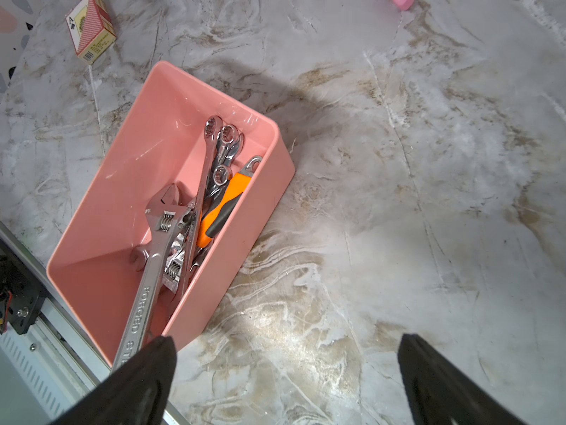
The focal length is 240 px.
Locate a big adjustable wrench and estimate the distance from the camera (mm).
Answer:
[148,273], 241 mm

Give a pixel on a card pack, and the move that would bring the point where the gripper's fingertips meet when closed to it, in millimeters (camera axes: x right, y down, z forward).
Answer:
[92,30], offset (-307, -320, 289)

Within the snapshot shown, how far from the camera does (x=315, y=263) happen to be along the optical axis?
0.242m

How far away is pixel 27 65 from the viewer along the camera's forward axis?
47.4cm

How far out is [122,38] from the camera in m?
0.385

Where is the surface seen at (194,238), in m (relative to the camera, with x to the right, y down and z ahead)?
(-0.095, 0.026, 0.258)

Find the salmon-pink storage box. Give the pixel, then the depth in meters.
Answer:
(129, 176), 0.264 meters

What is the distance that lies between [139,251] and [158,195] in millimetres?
72

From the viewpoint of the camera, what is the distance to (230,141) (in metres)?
0.275

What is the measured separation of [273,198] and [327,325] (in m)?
0.127

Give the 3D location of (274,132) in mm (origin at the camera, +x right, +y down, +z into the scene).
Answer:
(-6, -56, 181)

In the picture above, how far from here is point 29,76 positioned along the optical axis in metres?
0.465

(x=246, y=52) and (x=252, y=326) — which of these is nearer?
(x=252, y=326)

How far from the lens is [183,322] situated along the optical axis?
207mm

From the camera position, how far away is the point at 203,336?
27.4 centimetres

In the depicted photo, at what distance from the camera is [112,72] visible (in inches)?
15.10

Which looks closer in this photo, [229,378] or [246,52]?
[229,378]

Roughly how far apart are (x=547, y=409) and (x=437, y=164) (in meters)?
0.190

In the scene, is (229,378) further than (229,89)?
No

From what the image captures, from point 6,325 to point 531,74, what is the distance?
71.6cm
